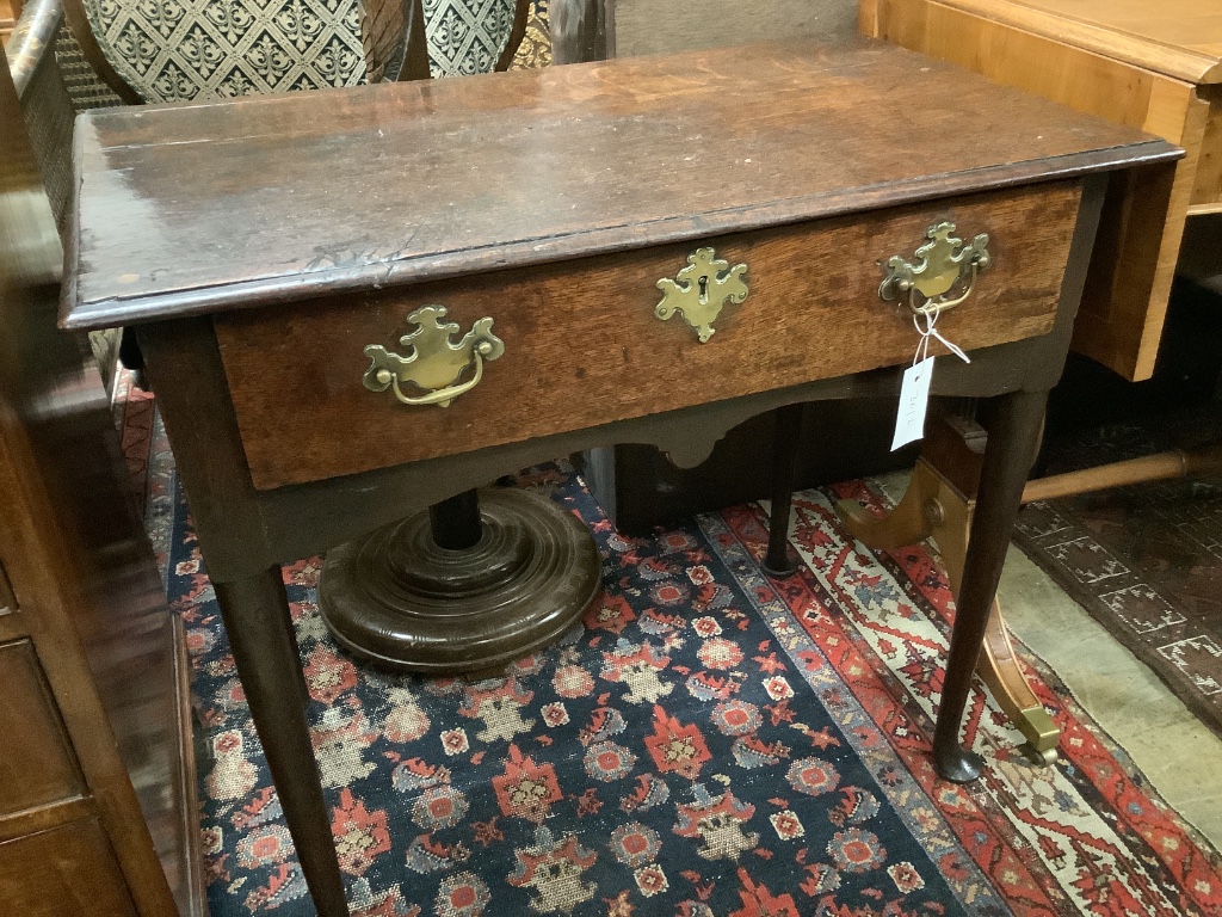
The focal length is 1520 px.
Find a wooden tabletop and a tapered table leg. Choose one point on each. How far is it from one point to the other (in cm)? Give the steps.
Wooden tabletop: at (531, 170), depth ~ 107.0 cm
Tapered table leg: at (985, 567), depth ~ 128.4 cm
Offset across the image ~ 47.6 cm
Depth offset = 128.4 - 107.0 = 21.4 cm
Total distance = sqrt(offset across the image**2 + depth offset**2) = sqrt(47.6**2 + 21.4**2) = 52.2 cm
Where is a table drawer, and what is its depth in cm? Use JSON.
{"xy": [624, 342], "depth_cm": 102.2}
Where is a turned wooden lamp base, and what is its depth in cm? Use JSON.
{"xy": [462, 583], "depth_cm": 163.4}
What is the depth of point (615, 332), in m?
1.02
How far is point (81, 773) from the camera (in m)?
1.05
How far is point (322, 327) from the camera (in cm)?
95.1
